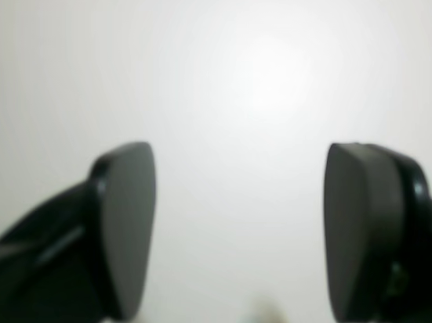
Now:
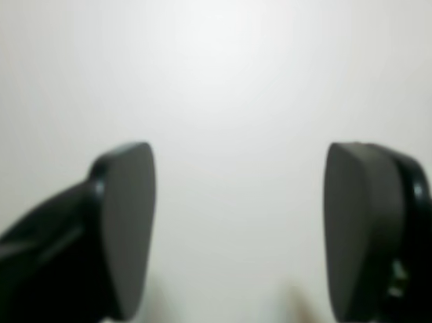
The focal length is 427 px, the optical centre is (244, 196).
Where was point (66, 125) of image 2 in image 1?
[188, 257]
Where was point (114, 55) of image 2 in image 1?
[242, 195]
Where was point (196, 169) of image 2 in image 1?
[306, 319]
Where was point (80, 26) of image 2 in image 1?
[214, 164]
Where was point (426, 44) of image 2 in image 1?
out of view
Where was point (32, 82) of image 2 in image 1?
[162, 210]
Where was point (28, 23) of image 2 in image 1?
[167, 155]
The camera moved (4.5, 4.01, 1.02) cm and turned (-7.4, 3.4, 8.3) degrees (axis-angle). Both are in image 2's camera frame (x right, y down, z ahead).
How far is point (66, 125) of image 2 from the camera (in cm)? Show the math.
Same point in image 1: (188, 257)
Lens distortion: small
Without the rotation = (188, 257) rotated by (7.4, -3.4, -8.3) degrees = (168, 211)
Disparity in x = 168 − 66 = 102 px
Pixels from centre = 168 − 244 = -76 px
Depth = (focal length × move right − pixels from centre × move ahead) / disparity = (427 × 4.5 − (-76) × 1.02) / 102 = (1921.5 − (-77.52)) / 102 = 1999.02 / 102 = 19.6 cm
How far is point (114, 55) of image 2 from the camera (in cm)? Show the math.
Same point in image 1: (242, 195)
Lens distortion: small
Without the rotation = (242, 195) rotated by (7.4, -3.4, -8.3) degrees = (212, 142)
Disparity in x = 212 − 114 = 98 px
Pixels from centre = 212 − 244 = -32 px
Depth = (focal length × move right − pixels from centre × move ahead) / disparity = (427 × 4.5 − (-32) × 1.02) / 98 = (1921.5 − (-32.64)) / 98 = 1954.14 / 98 = 19.9 cm
